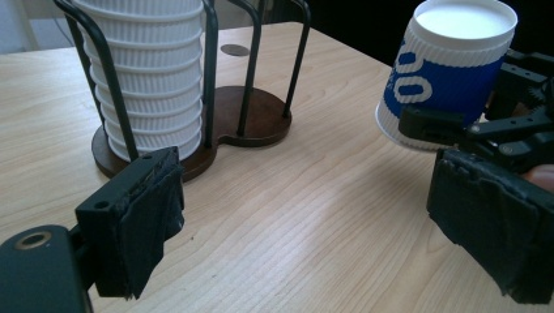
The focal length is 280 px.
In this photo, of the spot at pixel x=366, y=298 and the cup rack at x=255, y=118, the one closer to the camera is the spot at pixel x=366, y=298.
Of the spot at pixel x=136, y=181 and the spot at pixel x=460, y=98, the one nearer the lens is the spot at pixel x=136, y=181.
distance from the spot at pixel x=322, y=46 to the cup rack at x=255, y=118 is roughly 33.0 cm
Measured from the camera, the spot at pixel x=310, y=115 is 36.1 cm away.
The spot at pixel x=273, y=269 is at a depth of 19.8 cm.
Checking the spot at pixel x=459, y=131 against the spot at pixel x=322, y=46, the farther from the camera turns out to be the spot at pixel x=322, y=46.
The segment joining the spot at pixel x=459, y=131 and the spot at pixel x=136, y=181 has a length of 20.0 cm.
